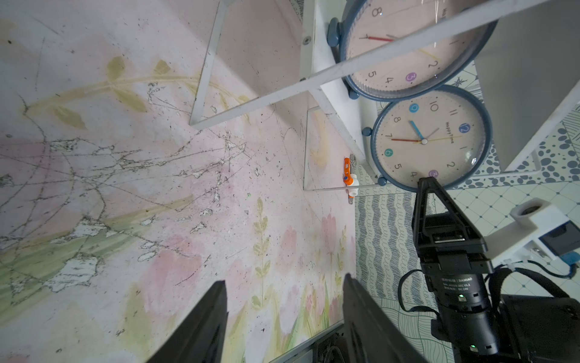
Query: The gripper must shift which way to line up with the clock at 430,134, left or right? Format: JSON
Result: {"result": "right"}
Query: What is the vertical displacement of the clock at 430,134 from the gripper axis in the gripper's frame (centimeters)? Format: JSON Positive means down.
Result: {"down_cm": -1.8}
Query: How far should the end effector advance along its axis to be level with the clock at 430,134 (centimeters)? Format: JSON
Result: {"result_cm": 18.5}
